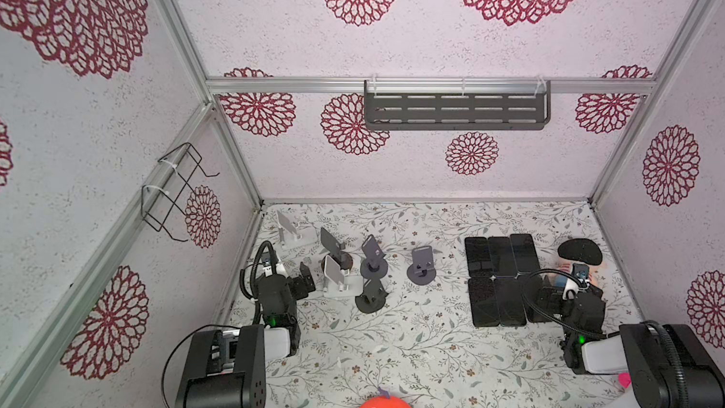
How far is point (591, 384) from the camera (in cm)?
85.5
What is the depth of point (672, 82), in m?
0.922
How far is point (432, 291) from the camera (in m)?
1.015
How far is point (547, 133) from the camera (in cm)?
109.7
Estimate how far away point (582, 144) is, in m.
1.125
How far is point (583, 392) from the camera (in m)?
0.841
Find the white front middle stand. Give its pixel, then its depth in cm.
(333, 272), 98.2 cm
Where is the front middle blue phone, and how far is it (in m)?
(501, 249), 1.097 m
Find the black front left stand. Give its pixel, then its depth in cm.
(374, 297), 95.2 cm
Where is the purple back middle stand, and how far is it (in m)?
(422, 272), 1.004 m
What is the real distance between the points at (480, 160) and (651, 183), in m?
0.492
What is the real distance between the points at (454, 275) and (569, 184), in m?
0.549
